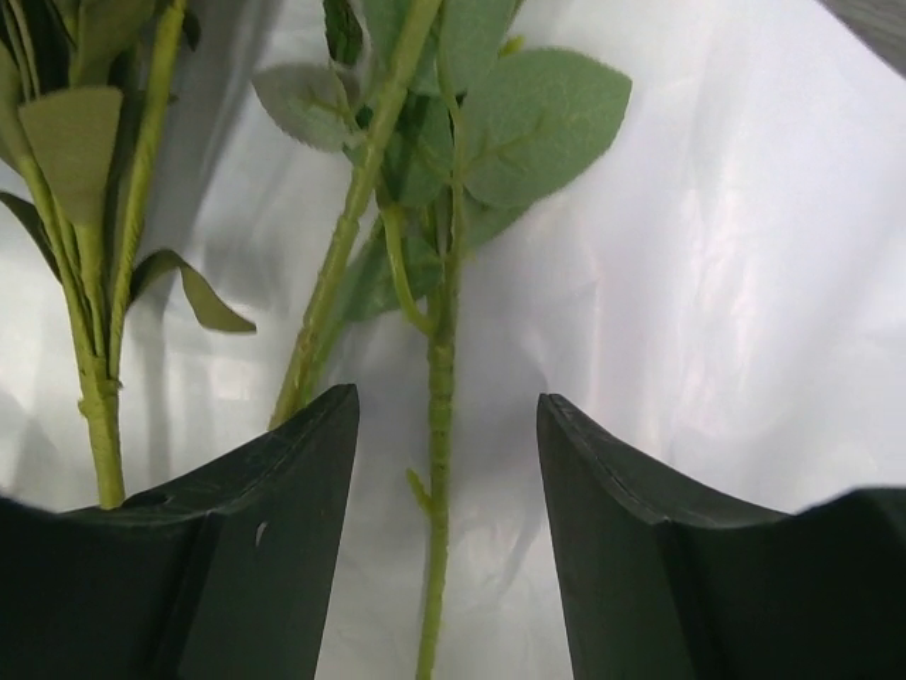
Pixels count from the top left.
Compute the distance along the gripper's forward axis from the finger tips to the paper at (705, 291). I need it in centimetres. Tell me briefly. 2.3 centimeters more.
lateral offset of the paper at (705, 291) from the gripper fingers? I need it in centimetres. Tell me briefly. About 7.0 centimeters to the right, I think.
